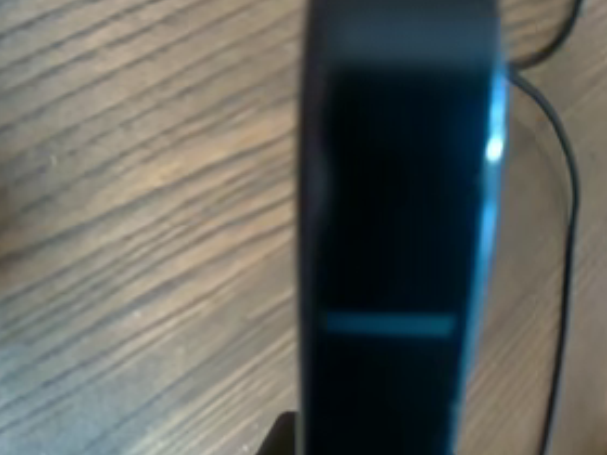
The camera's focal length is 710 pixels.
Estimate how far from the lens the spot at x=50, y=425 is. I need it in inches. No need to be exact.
8 inches.

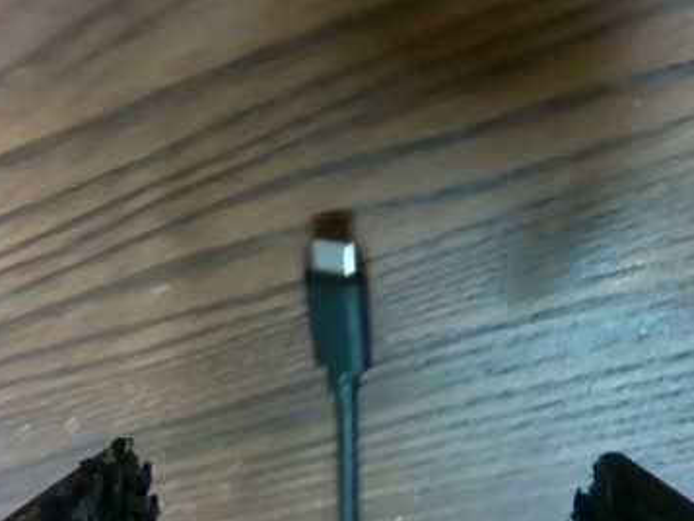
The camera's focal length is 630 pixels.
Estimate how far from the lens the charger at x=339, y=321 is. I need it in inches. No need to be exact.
5 inches.

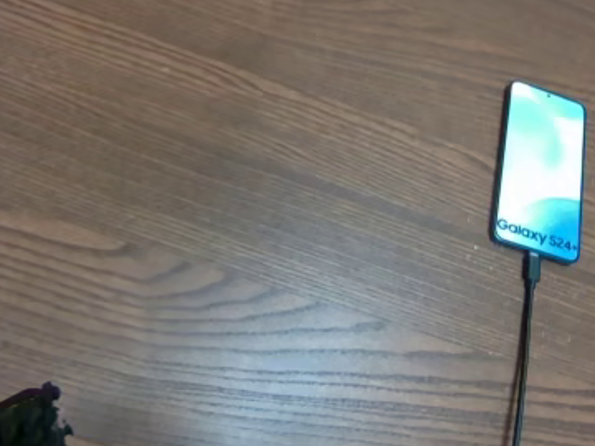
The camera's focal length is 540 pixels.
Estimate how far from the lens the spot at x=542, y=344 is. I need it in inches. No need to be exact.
15 inches.

